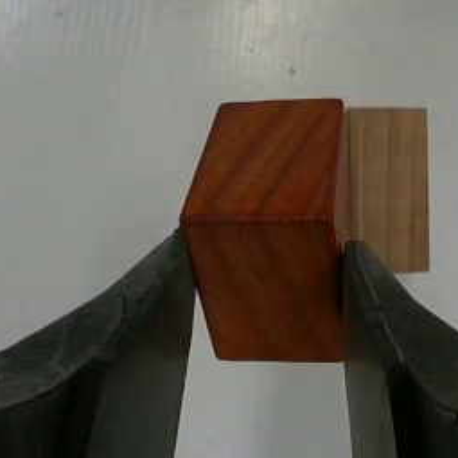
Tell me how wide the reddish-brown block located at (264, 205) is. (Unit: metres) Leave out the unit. 0.031
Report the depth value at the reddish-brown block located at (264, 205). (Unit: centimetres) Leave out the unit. 13.7
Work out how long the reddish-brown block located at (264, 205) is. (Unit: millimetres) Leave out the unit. 57
